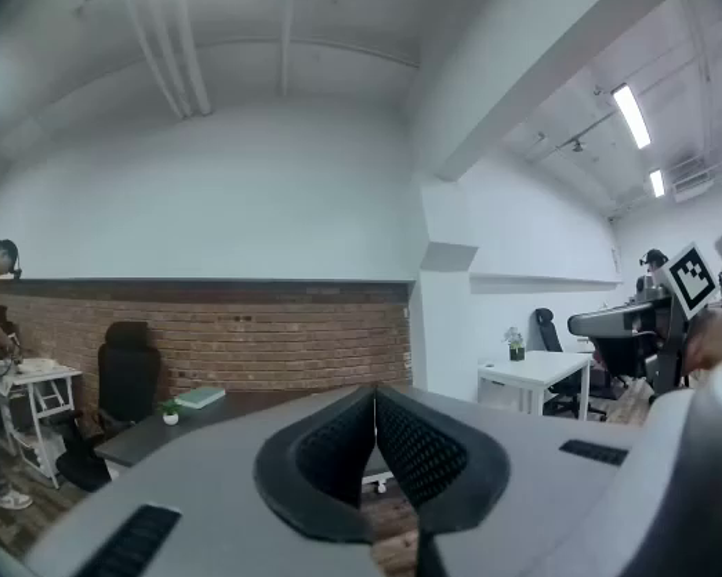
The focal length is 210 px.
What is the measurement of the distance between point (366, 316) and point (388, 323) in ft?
0.545

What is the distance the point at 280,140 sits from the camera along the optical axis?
4.238 feet

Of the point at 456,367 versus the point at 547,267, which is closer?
the point at 456,367

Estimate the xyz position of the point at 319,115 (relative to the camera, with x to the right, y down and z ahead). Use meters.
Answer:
(-0.358, -1.425, 1.407)

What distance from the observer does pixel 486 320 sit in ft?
5.348

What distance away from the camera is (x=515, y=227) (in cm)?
174.1

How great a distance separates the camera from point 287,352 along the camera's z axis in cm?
123.7

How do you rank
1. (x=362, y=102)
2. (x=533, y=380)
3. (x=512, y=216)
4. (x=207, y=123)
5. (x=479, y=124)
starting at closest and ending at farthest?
(x=479, y=124)
(x=533, y=380)
(x=207, y=123)
(x=362, y=102)
(x=512, y=216)

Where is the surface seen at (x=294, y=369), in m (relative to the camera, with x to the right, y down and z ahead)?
(-0.414, 0.502, 1.230)

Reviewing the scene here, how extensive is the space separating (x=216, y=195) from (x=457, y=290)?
173.9cm

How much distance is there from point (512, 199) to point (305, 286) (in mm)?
2261

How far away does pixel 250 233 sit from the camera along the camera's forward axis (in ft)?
3.794

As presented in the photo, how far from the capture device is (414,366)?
1372 mm

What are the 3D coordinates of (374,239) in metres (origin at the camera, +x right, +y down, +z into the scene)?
(0.089, -0.324, 1.346)

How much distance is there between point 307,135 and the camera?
1.346 metres

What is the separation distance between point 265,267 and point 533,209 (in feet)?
9.178

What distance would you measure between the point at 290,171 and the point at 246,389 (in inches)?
56.61

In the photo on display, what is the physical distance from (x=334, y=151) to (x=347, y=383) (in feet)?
5.394

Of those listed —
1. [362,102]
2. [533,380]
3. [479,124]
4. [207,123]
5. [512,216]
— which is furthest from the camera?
[512,216]

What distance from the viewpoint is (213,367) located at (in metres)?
1.106

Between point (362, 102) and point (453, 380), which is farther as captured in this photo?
point (362, 102)

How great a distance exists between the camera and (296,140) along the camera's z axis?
1.319 m

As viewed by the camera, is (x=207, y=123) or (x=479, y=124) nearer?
(x=479, y=124)
